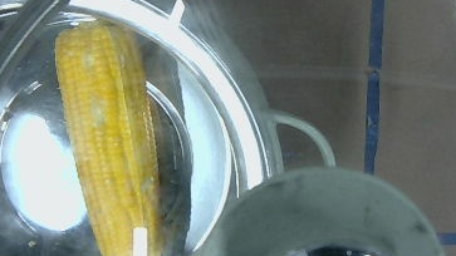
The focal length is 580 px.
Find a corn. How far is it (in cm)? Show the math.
Pixel: (98, 58)
Edge pixels: (76, 166), (156, 153)
Apparent size = √((156 − 76)² + (166 − 153)²) = 81 px
Physical size ≈ 4.5 cm
Distance = focal length × physical size / apparent size = 580 × 4.5 / 81 = 32.2 cm
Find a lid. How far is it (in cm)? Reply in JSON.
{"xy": [391, 19], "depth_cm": 44.0}
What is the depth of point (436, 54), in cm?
44.5
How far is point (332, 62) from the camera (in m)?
0.44
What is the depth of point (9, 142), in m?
0.33
